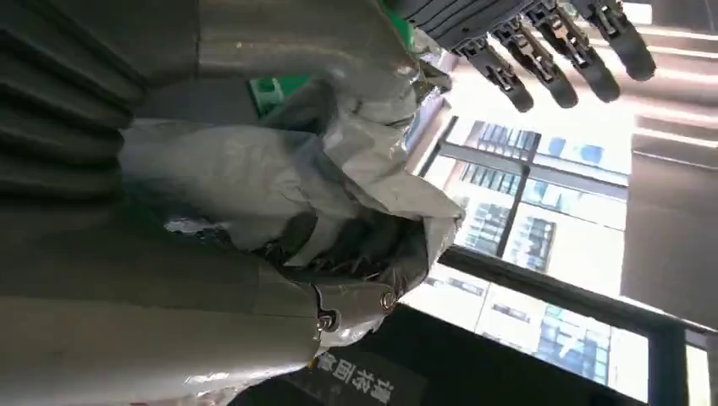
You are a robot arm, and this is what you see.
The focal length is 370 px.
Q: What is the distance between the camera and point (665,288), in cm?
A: 236 cm
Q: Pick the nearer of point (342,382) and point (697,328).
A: point (342,382)
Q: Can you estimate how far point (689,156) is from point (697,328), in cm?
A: 148 cm
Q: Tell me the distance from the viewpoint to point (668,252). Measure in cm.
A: 250 cm
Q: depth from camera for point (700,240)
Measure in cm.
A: 251 cm
